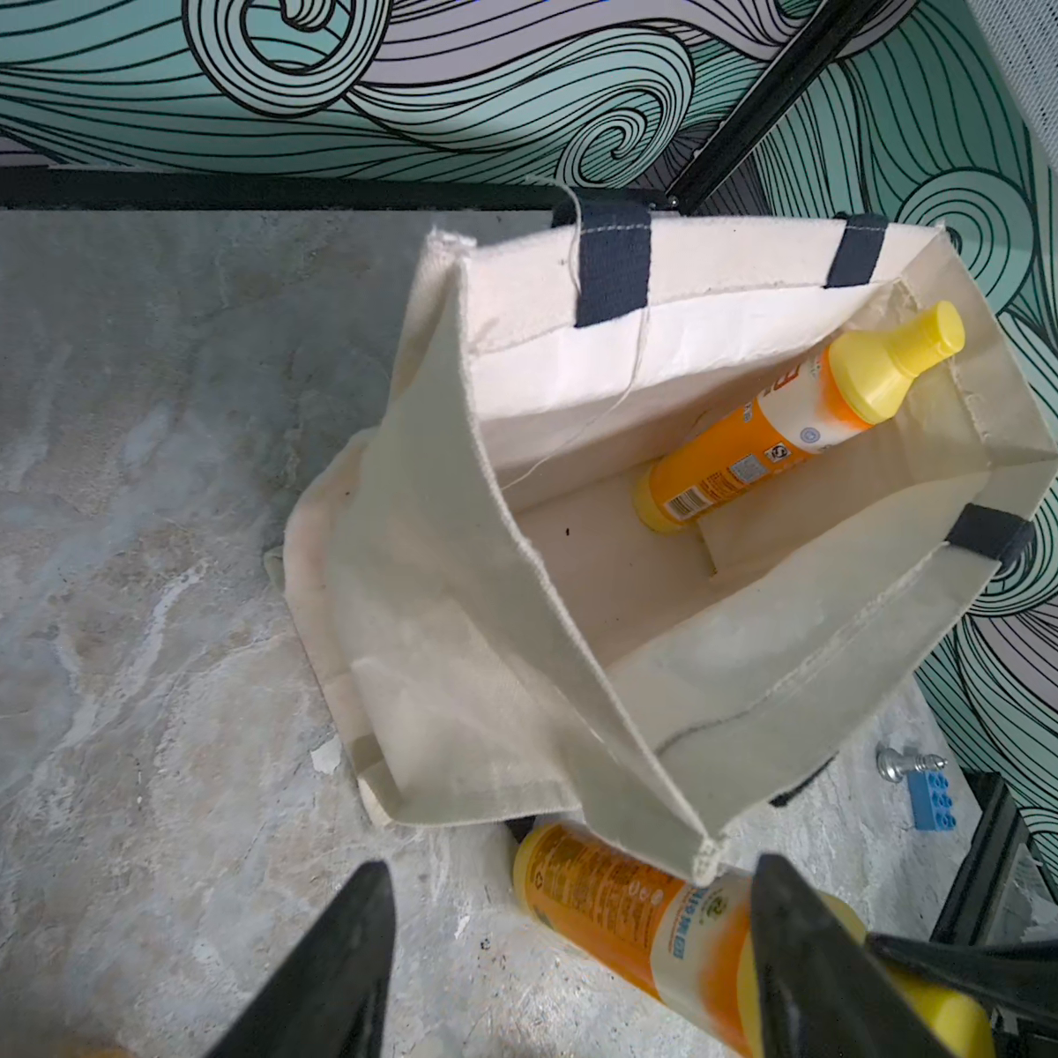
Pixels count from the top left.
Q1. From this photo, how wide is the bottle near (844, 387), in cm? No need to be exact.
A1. 5 cm

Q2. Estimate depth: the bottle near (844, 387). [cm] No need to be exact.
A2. 34 cm

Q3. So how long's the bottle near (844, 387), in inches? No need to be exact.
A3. 10 in

